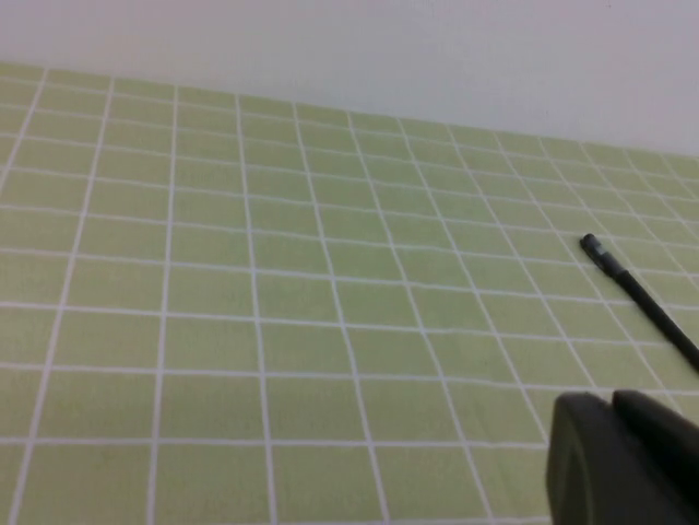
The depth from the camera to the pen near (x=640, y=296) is 53.6 centimeters.
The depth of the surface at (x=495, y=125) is 77.2 centimeters.
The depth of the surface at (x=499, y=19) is 69.3 centimeters.
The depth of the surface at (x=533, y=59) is 72.7 centimeters.
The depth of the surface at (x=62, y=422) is 33.9 centimeters.
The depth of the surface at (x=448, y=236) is 56.5 centimeters.
